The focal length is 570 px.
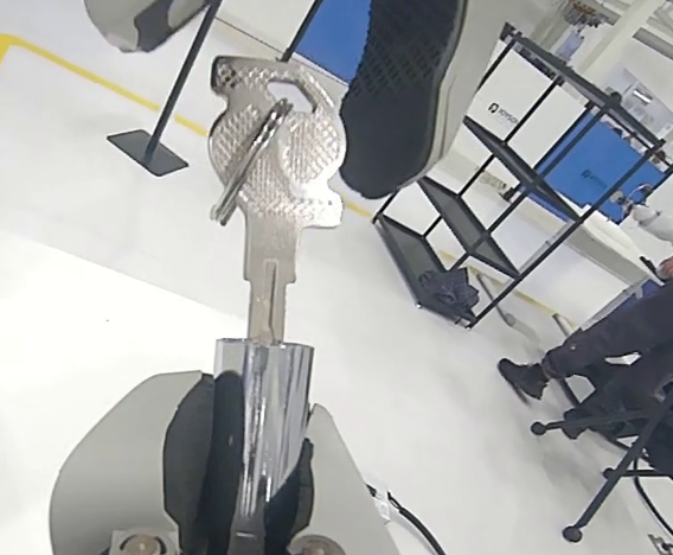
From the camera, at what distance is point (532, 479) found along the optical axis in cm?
234.1

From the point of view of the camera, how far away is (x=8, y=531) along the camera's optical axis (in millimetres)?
308

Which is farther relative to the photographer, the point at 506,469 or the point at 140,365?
the point at 506,469

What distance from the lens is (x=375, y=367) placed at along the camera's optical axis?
231.1 cm

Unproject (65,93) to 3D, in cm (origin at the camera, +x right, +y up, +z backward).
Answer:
(-116.8, 82.1, -251.4)

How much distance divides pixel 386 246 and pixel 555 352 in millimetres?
1057

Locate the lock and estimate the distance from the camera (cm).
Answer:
(267, 371), 9.9 cm

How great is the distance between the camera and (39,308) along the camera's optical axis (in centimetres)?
48.5

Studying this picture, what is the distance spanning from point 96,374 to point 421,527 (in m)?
1.401

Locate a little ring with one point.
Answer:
(250, 157)

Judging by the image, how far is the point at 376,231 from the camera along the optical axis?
359.2 cm

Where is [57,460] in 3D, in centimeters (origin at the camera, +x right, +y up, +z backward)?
(-20.2, -12.9, -37.3)

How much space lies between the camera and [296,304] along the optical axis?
2331 millimetres

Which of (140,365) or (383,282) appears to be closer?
(140,365)

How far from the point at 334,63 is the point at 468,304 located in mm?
3335

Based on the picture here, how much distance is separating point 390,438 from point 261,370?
1953 mm

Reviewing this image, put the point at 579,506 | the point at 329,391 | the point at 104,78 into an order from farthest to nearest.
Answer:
the point at 104,78 > the point at 579,506 > the point at 329,391

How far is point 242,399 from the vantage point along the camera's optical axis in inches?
3.85

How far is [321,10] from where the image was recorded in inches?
217.68
